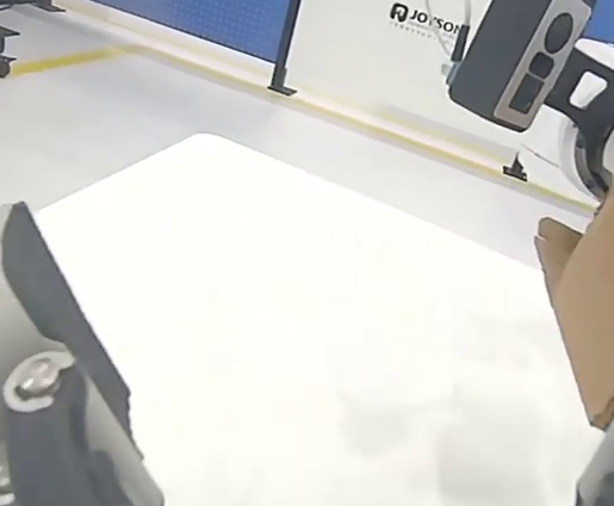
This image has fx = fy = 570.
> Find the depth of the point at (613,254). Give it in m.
0.20 metres or so.
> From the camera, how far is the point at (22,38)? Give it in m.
2.85 metres.
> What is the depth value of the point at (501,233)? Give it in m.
Around 2.37 metres.
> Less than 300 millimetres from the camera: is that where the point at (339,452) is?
No.
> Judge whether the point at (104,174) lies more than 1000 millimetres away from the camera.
Yes.
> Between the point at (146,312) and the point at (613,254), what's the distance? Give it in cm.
Looks like 34 centimetres.
